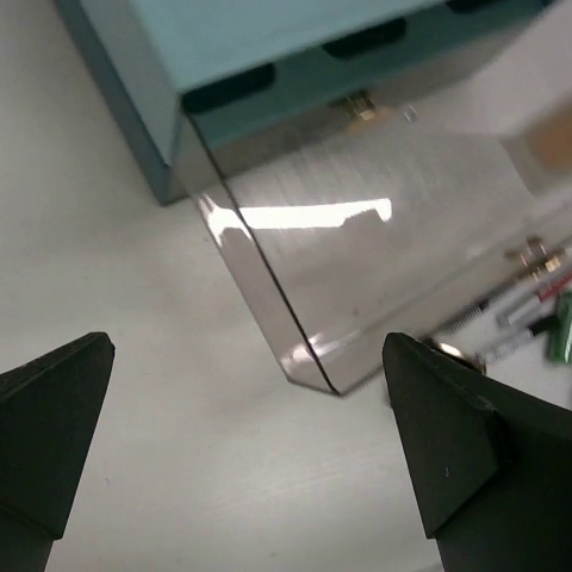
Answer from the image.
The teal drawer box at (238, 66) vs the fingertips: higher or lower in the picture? The teal drawer box at (238, 66) is higher in the picture.
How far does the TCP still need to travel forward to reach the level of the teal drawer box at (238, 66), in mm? The teal drawer box at (238, 66) is 119 millimeters ahead.
